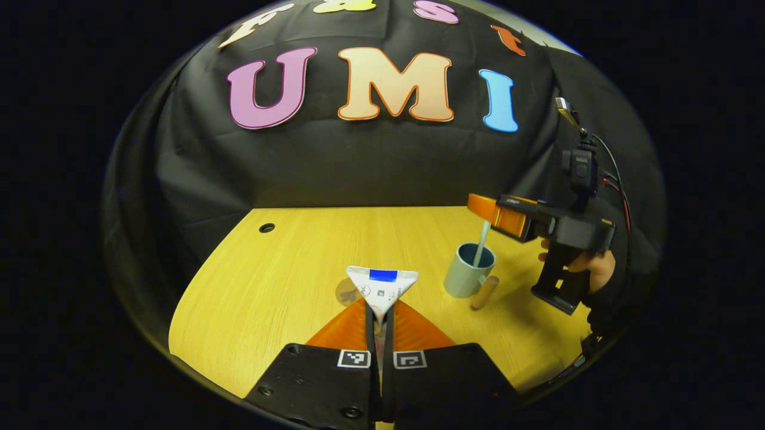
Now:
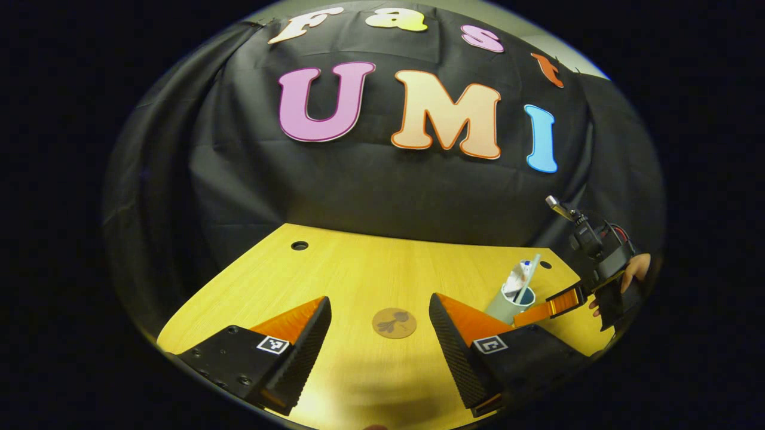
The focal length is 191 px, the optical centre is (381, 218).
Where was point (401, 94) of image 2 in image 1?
[345, 71]
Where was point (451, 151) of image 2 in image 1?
[401, 118]
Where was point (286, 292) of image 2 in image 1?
[258, 273]
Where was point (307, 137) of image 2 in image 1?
[258, 124]
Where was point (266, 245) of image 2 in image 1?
[237, 233]
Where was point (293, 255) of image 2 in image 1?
[262, 238]
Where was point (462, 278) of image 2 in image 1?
[425, 241]
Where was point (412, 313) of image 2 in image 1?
hidden
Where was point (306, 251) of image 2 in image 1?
[273, 232]
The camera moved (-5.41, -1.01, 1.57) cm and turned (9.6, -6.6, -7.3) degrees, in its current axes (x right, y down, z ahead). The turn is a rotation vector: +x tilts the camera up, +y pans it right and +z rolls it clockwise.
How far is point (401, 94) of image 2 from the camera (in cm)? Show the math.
Match in image 1: (345, 71)
Lens distortion: too large to triangulate
Depth by eye ≈ 42.6 cm
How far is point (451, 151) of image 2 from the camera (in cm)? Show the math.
Match in image 1: (401, 118)
Lens distortion: too large to triangulate
Depth by eye ≈ 50.4 cm
